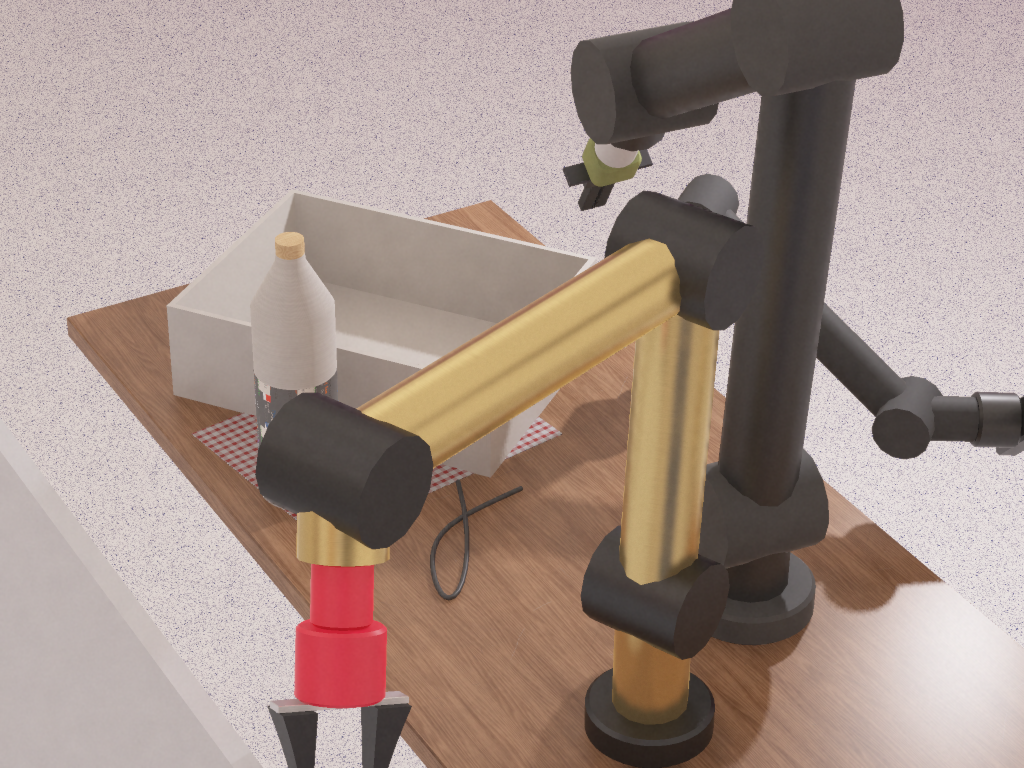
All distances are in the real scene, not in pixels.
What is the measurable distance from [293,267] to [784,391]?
1.766 ft

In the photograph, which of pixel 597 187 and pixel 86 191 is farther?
pixel 86 191

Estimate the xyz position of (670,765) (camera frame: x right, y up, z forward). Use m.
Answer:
(0.149, -0.359, 2.407)

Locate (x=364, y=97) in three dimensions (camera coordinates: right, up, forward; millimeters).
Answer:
(-292, 566, 5055)

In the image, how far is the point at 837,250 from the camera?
456.2 centimetres

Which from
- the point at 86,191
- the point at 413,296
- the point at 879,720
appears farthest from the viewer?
the point at 86,191

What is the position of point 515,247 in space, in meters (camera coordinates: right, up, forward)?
(0.004, 0.160, 3.004)

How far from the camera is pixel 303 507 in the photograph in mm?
1983

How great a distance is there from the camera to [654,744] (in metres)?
2.39

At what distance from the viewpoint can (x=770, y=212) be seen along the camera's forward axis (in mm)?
2300

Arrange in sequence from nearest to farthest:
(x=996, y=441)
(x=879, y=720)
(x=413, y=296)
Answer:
(x=879, y=720) → (x=996, y=441) → (x=413, y=296)

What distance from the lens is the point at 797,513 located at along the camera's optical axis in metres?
2.51

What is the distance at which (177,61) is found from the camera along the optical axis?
204.09 inches

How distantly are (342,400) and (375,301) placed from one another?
0.980 feet

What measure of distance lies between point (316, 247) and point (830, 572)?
32.23 inches

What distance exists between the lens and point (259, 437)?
2731 mm

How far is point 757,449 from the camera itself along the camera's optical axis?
2458 mm

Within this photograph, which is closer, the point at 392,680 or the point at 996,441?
the point at 392,680

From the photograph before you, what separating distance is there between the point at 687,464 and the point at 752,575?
0.32 meters

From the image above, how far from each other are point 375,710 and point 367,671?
0.149ft

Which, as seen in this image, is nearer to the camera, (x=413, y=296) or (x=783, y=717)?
(x=783, y=717)

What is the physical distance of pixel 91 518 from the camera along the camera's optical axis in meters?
3.87

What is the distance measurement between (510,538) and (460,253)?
462 mm
